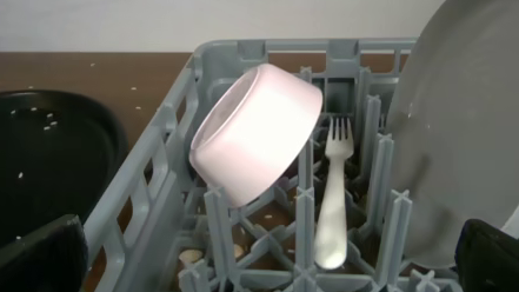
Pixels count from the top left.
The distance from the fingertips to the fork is 0.181 meters.
